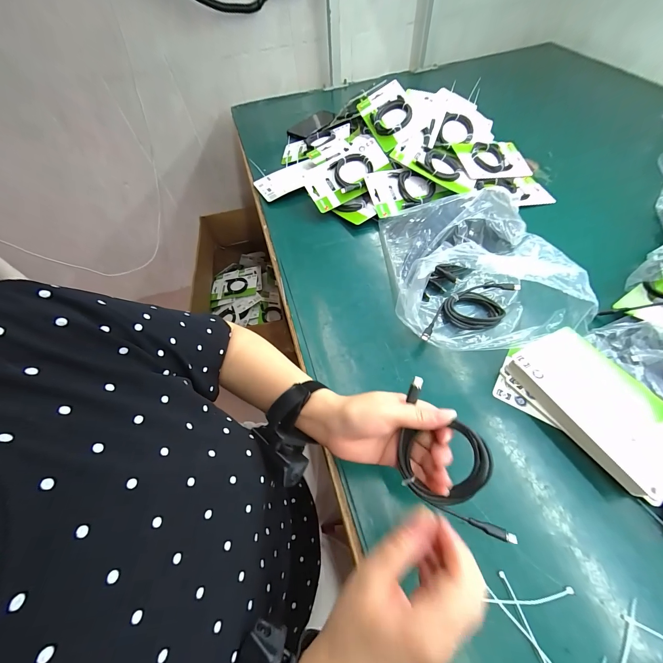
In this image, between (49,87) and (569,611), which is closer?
(569,611)

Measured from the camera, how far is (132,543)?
0.17 metres

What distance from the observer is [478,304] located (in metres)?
0.46

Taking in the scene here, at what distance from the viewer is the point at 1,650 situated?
12.1 centimetres

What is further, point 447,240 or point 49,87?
point 49,87

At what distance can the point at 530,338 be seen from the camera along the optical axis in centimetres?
38.9

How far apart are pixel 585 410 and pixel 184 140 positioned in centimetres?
137.7

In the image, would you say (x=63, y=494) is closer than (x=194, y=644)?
Yes

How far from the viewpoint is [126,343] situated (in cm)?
22.5

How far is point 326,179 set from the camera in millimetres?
606

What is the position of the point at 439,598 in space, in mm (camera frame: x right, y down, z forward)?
(70, 174, 189)

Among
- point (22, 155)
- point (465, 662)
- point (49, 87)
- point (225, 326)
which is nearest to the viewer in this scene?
point (465, 662)

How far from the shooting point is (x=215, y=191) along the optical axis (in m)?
1.14

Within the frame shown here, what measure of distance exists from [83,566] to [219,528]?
8.8 cm

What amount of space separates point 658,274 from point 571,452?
27.6 centimetres

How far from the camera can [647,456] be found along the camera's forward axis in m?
0.30

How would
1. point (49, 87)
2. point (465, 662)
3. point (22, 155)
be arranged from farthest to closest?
1. point (22, 155)
2. point (49, 87)
3. point (465, 662)

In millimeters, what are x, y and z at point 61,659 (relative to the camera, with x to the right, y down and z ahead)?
(-126, 153, 135)

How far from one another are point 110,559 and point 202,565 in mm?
65

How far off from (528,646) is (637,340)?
371 millimetres

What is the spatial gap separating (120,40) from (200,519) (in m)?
1.23

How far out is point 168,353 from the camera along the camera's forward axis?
0.27 meters

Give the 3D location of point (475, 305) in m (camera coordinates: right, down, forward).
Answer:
(0.228, -0.041, 0.460)
